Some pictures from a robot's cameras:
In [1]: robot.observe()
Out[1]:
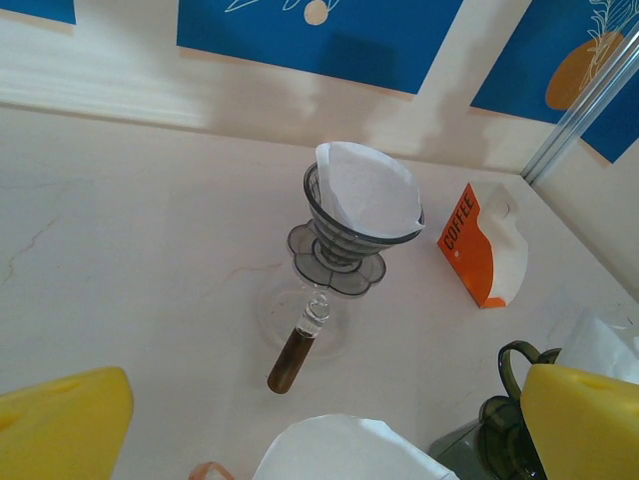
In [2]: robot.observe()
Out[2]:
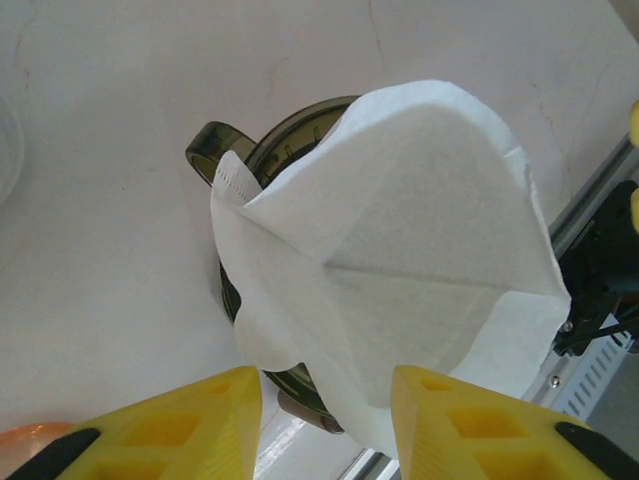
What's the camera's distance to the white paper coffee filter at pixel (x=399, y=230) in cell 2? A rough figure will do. Looking through the camera, the white paper coffee filter at pixel (x=399, y=230) in cell 2 is about 15 cm away.
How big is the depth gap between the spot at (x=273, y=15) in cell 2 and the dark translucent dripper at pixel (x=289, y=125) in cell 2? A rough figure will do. Seen from the camera, the spot at (x=273, y=15) in cell 2 lies further off than the dark translucent dripper at pixel (x=289, y=125) in cell 2 by about 19 cm.
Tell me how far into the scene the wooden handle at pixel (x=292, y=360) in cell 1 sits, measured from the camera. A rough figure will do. The camera is separated from the wooden handle at pixel (x=292, y=360) in cell 1 by 34 cm.
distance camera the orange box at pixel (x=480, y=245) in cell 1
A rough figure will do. From the lens, the orange box at pixel (x=480, y=245) in cell 1 is about 53 cm away.
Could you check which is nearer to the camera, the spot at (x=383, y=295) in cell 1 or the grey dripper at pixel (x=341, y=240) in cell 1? Out of the spot at (x=383, y=295) in cell 1 and the grey dripper at pixel (x=341, y=240) in cell 1, closest to the camera is the grey dripper at pixel (x=341, y=240) in cell 1.
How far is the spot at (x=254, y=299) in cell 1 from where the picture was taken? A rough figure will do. The camera sees the spot at (x=254, y=299) in cell 1 at a depth of 45 cm.
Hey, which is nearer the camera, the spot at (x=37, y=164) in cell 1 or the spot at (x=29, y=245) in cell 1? From the camera's viewpoint, the closer of the spot at (x=37, y=164) in cell 1 and the spot at (x=29, y=245) in cell 1 is the spot at (x=29, y=245) in cell 1.
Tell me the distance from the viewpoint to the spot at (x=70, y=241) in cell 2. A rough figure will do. Looking through the camera, the spot at (x=70, y=241) in cell 2 is about 25 cm away.
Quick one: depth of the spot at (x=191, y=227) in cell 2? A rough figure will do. The camera's distance to the spot at (x=191, y=227) in cell 2 comes out to 27 cm.
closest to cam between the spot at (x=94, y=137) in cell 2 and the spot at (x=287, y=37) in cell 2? Comparing how far the spot at (x=94, y=137) in cell 2 and the spot at (x=287, y=37) in cell 2 are from the camera, the nearer is the spot at (x=94, y=137) in cell 2.
